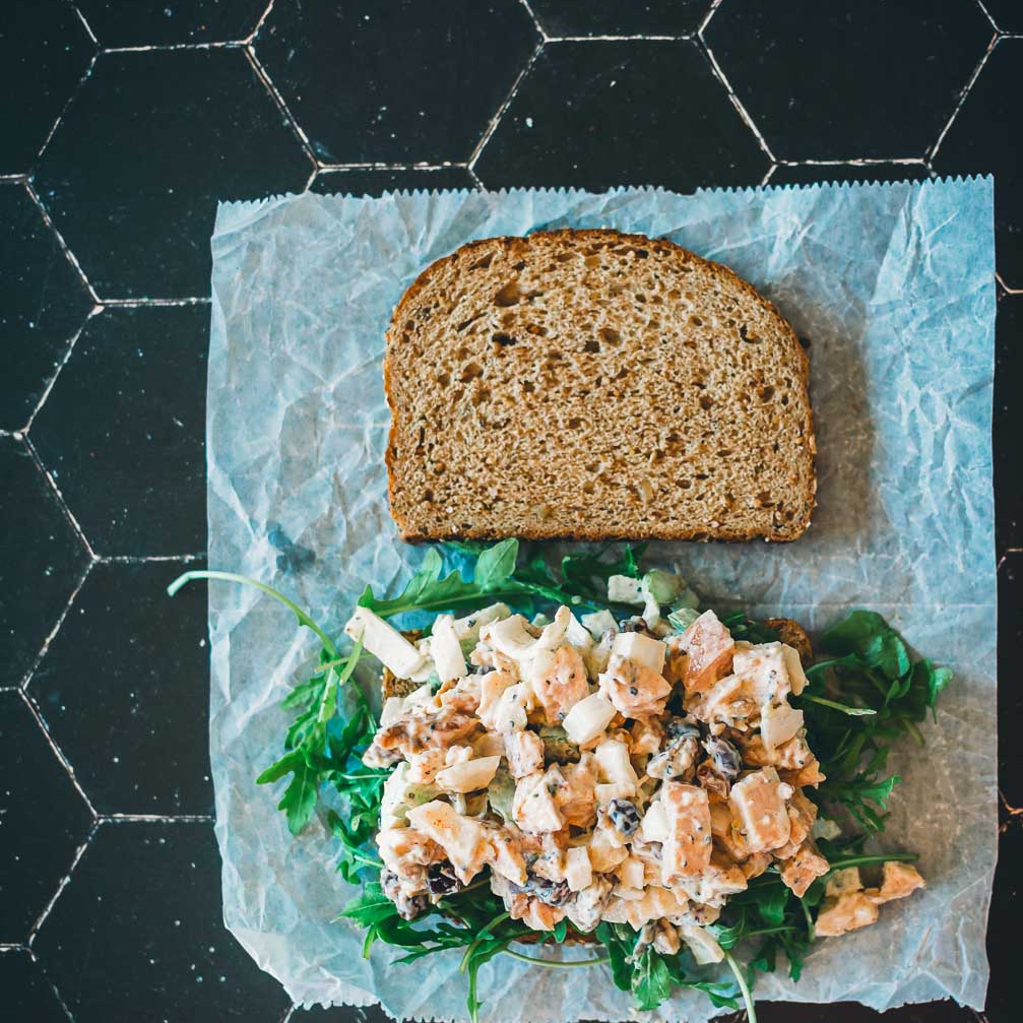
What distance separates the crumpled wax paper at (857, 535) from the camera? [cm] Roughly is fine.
~45 centimetres.
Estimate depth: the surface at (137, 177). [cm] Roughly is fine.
~47 centimetres.
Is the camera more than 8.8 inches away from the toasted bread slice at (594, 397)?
Yes.
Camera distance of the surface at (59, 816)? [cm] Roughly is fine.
~48 centimetres.
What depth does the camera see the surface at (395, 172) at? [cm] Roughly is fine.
~46 centimetres.
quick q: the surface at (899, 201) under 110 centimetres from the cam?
Yes.
